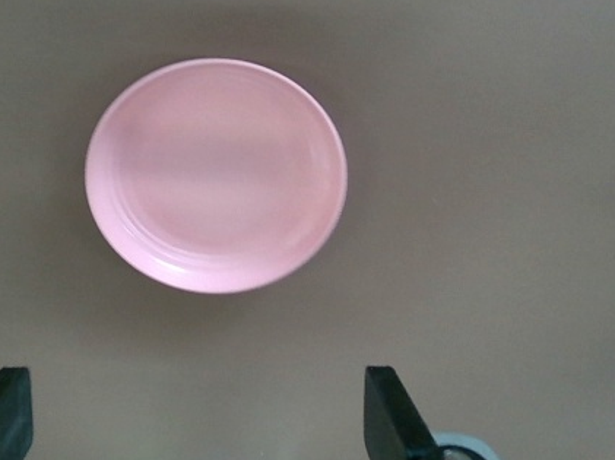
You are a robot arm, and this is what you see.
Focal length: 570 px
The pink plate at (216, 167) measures 0.197 m across.
